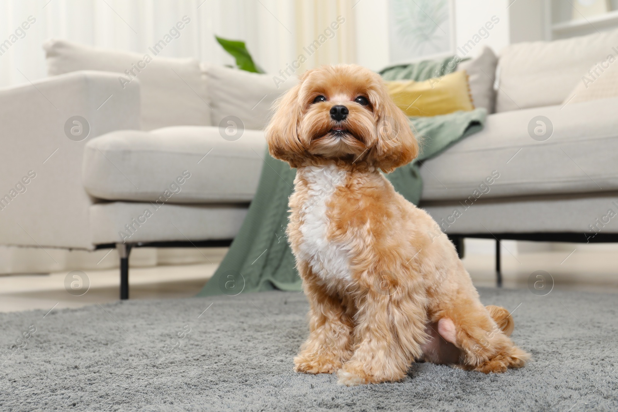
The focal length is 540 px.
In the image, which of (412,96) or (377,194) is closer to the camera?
(377,194)

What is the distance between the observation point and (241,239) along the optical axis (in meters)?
2.22

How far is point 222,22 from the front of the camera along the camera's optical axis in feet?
13.5

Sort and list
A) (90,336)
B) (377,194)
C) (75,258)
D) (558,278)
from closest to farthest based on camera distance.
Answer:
(377,194), (90,336), (558,278), (75,258)

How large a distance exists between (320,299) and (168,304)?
0.92 metres

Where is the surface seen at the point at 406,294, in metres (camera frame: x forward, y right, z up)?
(1.00, 0.18, -0.16)

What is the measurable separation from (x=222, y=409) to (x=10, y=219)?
6.00 ft

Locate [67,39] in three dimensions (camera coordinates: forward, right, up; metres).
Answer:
(3.37, -1.50, 1.03)

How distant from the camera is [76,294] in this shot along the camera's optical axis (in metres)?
2.32

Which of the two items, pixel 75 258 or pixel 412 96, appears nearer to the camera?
pixel 412 96

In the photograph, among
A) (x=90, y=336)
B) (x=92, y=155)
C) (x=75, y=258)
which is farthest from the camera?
(x=75, y=258)

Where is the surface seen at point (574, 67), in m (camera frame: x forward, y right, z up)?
(2.89, 1.41, 0.74)

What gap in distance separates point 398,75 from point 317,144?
90.6 inches

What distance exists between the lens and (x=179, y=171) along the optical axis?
6.62 feet

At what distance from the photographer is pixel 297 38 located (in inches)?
181

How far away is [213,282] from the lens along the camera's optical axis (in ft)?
7.05

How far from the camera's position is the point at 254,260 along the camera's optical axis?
2.21m

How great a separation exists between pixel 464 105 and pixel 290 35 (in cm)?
220

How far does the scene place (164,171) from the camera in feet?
6.52

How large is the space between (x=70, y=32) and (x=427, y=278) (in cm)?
315

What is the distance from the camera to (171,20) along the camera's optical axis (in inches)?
150

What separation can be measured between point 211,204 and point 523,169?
1.21 meters

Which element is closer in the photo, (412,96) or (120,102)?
(120,102)
